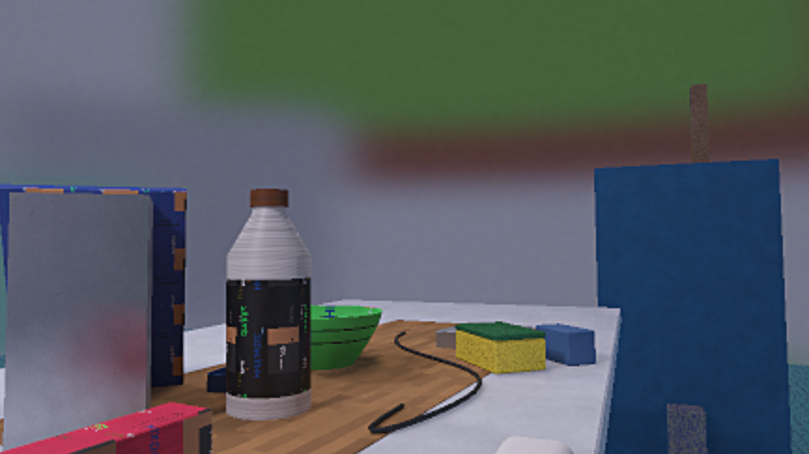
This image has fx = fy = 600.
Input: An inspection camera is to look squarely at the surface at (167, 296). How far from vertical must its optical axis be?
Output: 67°
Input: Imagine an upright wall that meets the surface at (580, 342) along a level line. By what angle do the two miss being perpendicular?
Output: 89°
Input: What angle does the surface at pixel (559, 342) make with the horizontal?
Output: 89°
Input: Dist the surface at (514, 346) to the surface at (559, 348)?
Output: 8 cm
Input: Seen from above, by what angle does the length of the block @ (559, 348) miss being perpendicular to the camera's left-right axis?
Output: 22°
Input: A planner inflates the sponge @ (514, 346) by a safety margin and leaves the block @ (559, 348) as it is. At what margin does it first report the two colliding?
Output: 3 cm
